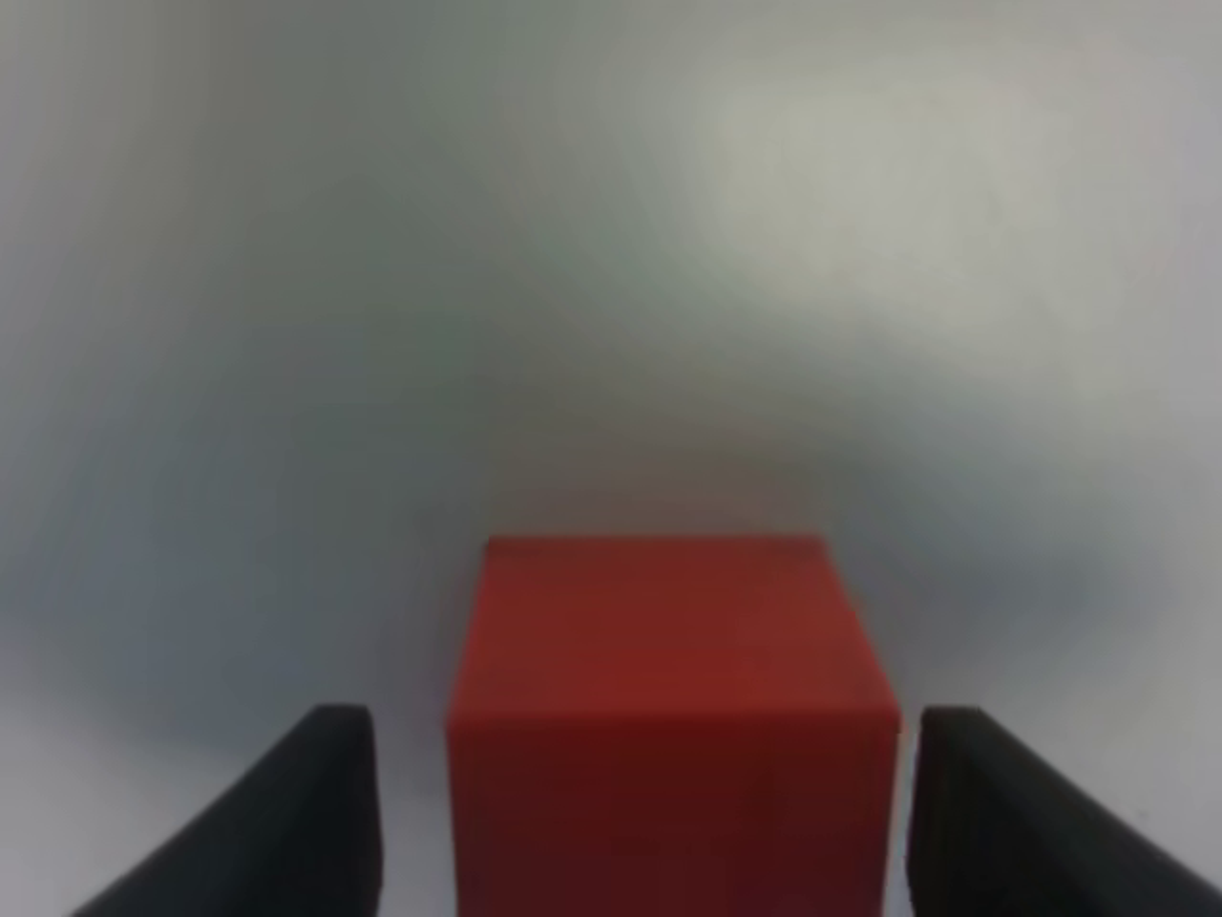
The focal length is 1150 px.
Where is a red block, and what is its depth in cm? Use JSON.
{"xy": [674, 719], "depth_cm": 10.2}
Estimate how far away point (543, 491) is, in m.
0.13
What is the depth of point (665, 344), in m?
0.13
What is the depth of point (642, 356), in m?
0.13
